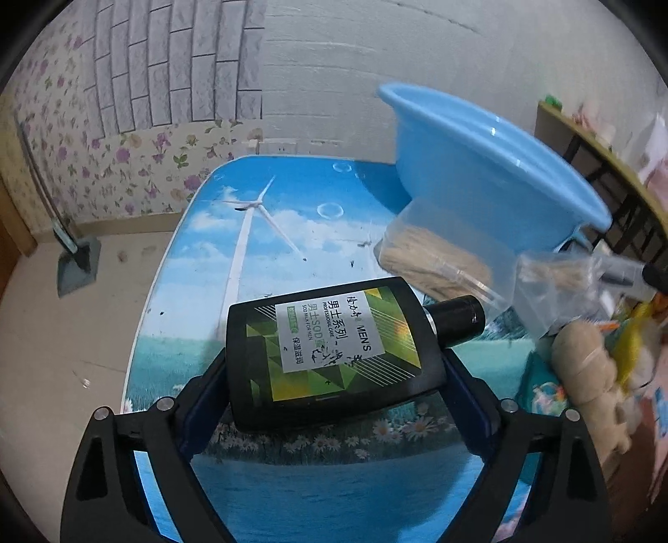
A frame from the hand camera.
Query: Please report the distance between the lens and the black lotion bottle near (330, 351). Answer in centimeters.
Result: 9.8 centimeters
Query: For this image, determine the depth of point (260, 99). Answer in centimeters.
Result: 56.0 centimeters
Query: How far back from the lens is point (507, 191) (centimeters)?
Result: 13.0 centimeters
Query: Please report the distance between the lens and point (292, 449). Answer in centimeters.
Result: 9.6 centimeters
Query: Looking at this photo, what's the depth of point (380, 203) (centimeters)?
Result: 21.9 centimeters
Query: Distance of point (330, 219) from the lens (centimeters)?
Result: 19.5 centimeters
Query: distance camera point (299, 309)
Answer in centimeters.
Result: 11.0 centimeters
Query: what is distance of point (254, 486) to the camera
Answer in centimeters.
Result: 8.1 centimeters
